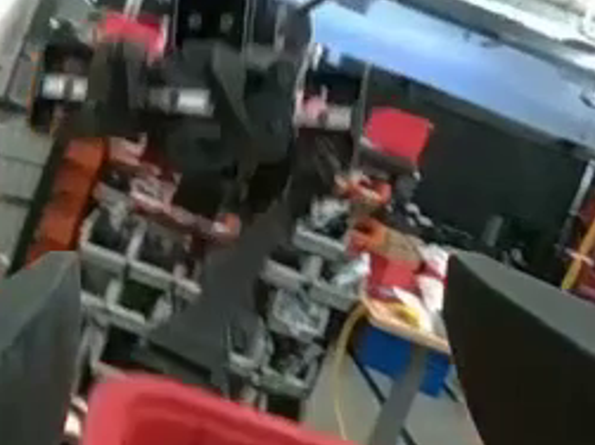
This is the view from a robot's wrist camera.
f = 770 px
**Question:** What depth would a depth sensor at the camera report for pixel (259, 365)?
a) 11.02m b) 3.77m c) 6.44m d) 2.20m
**Answer:** d)

**Question:** camera to pixel (58, 356) distance pls
a) 0.09m b) 0.04m
**Answer:** a)

**Question:** Estimate depth: pixel (323, 237).
a) 0.21m b) 1.00m c) 2.16m d) 0.46m
**Answer:** c)

**Question:** Is pixel (91, 285) more remote from the camera than pixel (572, 353)?
a) No b) Yes
**Answer:** b)

**Question:** How much farther from the viewer is pixel (193, 349) than pixel (544, 420)?
a) 0.56m b) 1.83m c) 0.83m d) 1.23m
**Answer:** a)

